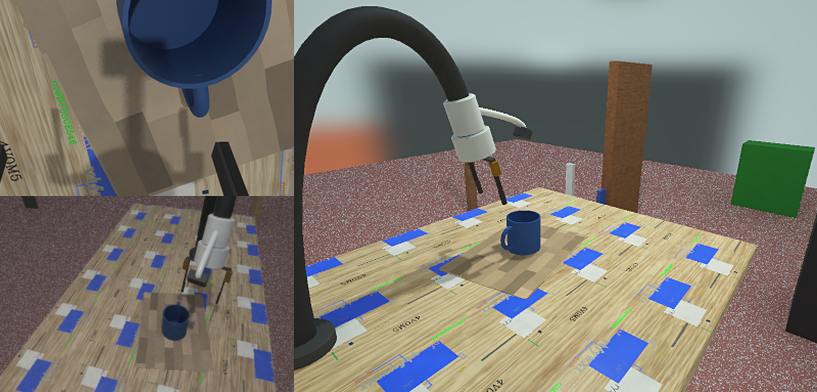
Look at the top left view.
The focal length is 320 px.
(1) For the next grasp on the mug, shift left or shift right?
Solution: right
(2) remaining TCP advance to the mug?
Solution: 5.0 in
